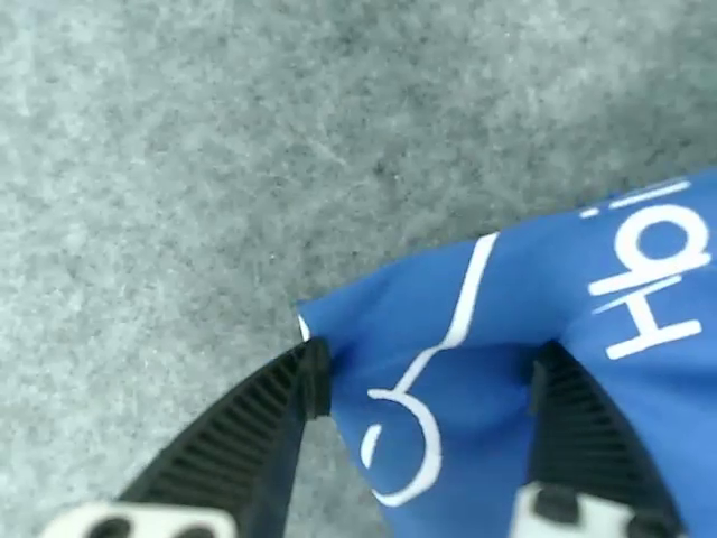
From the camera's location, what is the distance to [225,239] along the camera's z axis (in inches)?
4.96

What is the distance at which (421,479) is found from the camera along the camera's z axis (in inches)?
4.78

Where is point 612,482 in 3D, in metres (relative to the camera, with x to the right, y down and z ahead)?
(0.041, 0.034, 0.081)

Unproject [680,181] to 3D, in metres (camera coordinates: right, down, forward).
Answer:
(0.074, -0.021, 0.117)

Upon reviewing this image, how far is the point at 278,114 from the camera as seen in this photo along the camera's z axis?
121 millimetres

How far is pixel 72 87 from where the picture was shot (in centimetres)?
12.0

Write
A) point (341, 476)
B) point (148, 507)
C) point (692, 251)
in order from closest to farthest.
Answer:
1. point (148, 507)
2. point (692, 251)
3. point (341, 476)

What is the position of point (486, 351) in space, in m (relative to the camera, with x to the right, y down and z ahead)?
(0.030, 0.019, 0.119)

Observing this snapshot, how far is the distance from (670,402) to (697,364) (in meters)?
0.010

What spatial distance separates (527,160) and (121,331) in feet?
0.360

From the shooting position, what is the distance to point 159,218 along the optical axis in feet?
0.411

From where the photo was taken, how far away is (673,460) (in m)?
0.116

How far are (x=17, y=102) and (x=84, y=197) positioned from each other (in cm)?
2.7

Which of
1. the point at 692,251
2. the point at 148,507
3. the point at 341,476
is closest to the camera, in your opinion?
the point at 148,507

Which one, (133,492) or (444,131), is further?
(444,131)

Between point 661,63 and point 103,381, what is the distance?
15.8 cm

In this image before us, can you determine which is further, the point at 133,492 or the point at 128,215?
the point at 128,215

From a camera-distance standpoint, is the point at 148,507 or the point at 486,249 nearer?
the point at 148,507

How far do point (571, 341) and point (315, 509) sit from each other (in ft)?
0.263

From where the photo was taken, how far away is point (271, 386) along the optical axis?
108mm

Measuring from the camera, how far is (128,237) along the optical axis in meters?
0.126

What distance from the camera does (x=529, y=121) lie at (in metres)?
0.121

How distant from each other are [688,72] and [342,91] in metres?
0.081
